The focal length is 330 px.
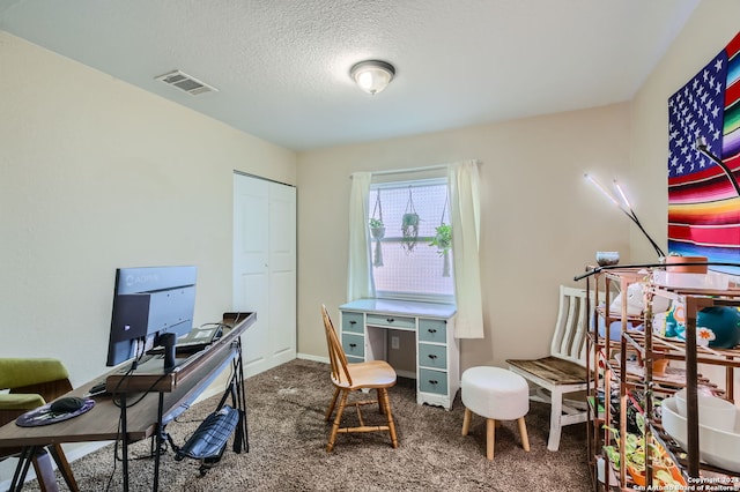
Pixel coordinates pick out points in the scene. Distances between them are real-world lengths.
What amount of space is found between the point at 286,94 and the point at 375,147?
1.28 metres

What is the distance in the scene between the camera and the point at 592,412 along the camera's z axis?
1.82 metres

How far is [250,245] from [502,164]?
2.52 meters

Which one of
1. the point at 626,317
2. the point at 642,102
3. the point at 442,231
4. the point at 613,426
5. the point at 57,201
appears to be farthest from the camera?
the point at 442,231

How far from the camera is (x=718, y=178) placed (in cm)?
139

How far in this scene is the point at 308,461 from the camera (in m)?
2.02

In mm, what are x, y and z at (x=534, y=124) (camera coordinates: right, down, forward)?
(1415, -1048, 2871)

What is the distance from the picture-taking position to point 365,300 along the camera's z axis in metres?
3.41

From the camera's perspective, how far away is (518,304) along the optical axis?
115 inches

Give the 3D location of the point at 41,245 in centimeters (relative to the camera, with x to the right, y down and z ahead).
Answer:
(-188, 0, 191)

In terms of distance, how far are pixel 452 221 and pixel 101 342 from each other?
9.18 feet

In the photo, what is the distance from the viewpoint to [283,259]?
376cm

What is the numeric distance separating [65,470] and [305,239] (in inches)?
105

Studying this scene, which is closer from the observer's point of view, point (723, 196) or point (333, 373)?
point (723, 196)

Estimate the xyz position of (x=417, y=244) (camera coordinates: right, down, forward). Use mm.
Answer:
(487, -18, 3393)

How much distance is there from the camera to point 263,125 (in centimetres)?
309

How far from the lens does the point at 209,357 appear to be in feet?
5.09

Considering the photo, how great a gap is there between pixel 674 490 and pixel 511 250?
2.15 meters

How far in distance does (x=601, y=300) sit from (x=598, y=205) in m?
0.78

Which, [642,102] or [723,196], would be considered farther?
[642,102]

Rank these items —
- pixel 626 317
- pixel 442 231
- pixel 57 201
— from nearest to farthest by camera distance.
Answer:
pixel 626 317 < pixel 57 201 < pixel 442 231

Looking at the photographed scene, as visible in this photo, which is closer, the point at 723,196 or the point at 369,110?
the point at 723,196

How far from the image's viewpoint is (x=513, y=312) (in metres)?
2.94
